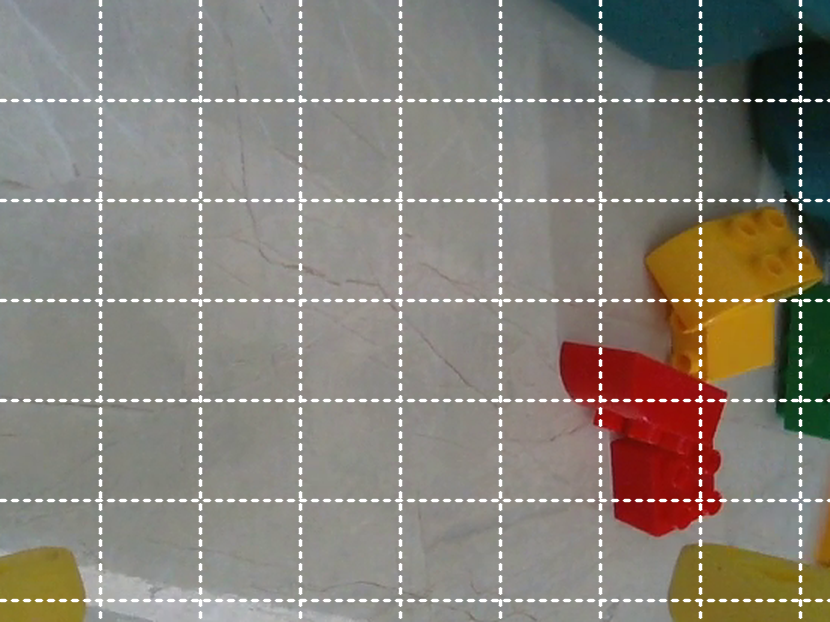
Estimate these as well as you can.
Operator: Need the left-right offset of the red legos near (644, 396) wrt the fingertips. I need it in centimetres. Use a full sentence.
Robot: The left/right displacement of the red legos near (644, 396) relative to the tool tip is 8.3 cm right.
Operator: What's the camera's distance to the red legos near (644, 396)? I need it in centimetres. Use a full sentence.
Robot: The camera is separated from the red legos near (644, 396) by 17.9 cm.
